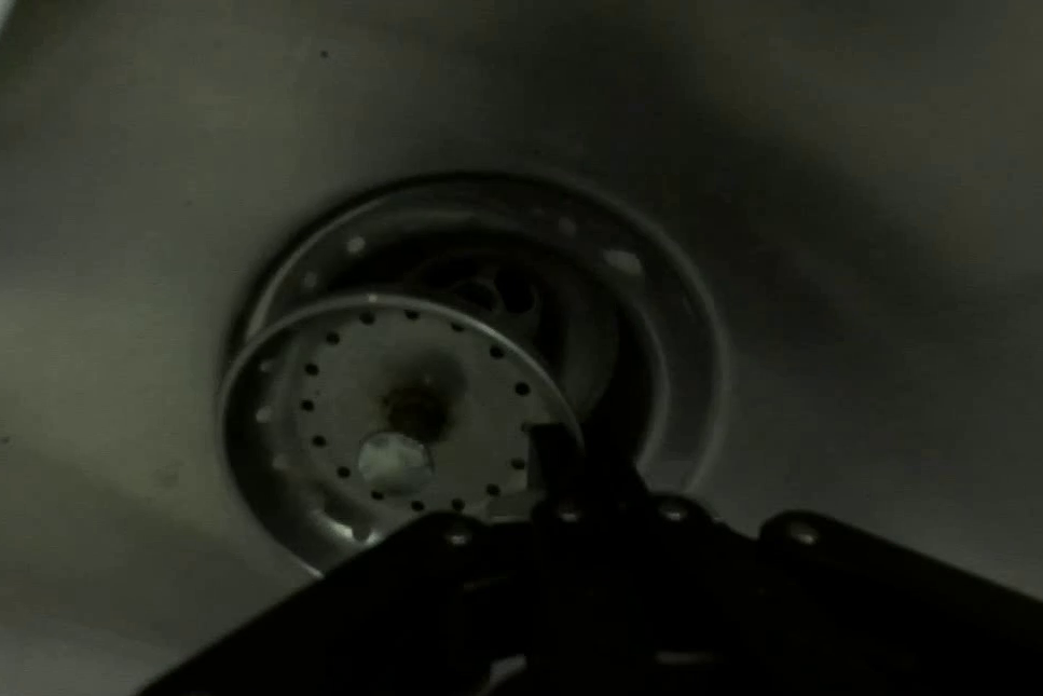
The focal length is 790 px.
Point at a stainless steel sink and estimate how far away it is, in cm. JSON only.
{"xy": [55, 325], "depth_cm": 18.5}
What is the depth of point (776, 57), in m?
0.15
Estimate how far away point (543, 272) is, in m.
0.17
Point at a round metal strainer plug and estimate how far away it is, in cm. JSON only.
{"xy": [422, 368], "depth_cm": 16.8}
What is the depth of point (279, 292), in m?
0.18
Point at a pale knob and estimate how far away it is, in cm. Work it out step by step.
Position in the image: (396, 465)
Edges: (359, 452), (429, 479)
Span in pixels = sqrt((429 - 359)^2 + (479 - 452)^2) = 75 px
Physical span: about 1.7 cm
Distance = focal length * physical span / span in pixels = 790 * 1.7 / 75 = 17.9 cm
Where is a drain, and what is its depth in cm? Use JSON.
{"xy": [694, 333], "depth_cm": 17.9}
